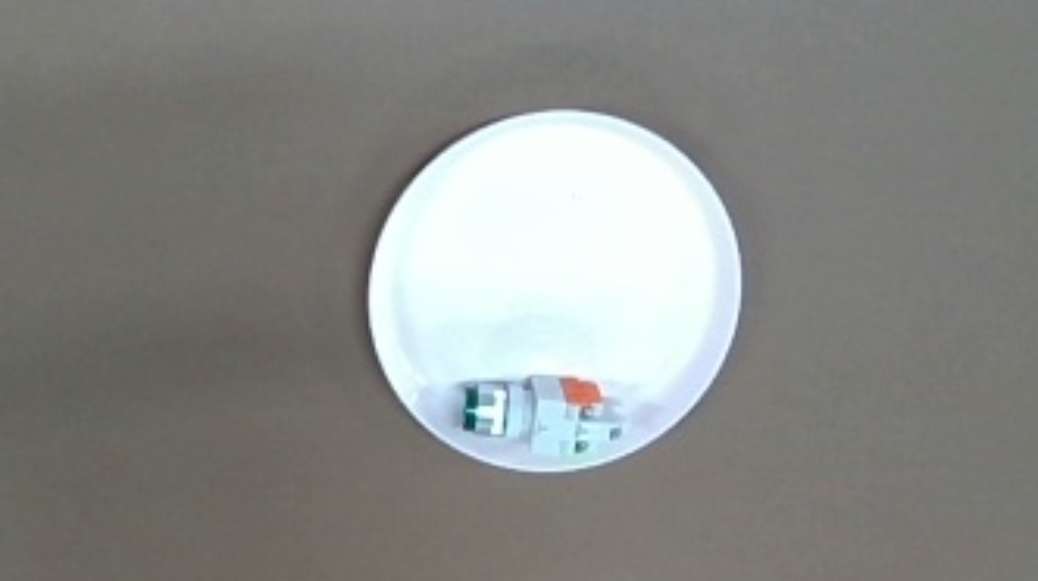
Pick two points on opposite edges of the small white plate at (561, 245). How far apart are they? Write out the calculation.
Real size ≈ 18.6 cm
Edge pixels: (370, 290), (742, 290)
Size in pixels = 742 - 370 = 372 px
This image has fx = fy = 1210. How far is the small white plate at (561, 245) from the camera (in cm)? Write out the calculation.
Depth = focal length * real size / size in pixels = 1210 * 18.6 / 372 = 60.5 cm
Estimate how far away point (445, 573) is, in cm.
67.0
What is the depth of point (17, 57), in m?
0.566
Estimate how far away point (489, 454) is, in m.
0.628
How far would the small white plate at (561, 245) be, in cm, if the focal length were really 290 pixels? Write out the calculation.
Depth = focal length * real size / size in pixels = 290 * 18.6 / 372 = 14.5 cm
